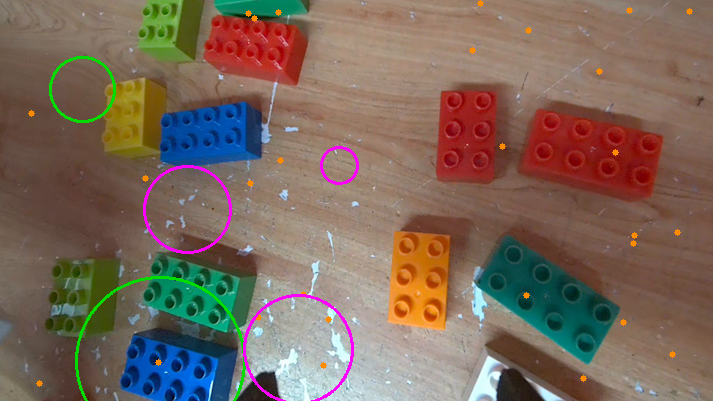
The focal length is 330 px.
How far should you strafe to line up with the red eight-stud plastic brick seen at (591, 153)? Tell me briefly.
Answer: 106 millimeters to the right.
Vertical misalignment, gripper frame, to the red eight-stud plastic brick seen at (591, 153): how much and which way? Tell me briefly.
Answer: A correction of 29 millimeters up.
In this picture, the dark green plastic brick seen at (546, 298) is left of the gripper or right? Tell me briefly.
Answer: Right, as far as I can tell.
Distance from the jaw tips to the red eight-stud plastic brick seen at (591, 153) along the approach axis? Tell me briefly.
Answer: Around 108 millimeters to go.
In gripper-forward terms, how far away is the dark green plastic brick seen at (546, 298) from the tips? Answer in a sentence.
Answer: That'd be 70 millimeters.
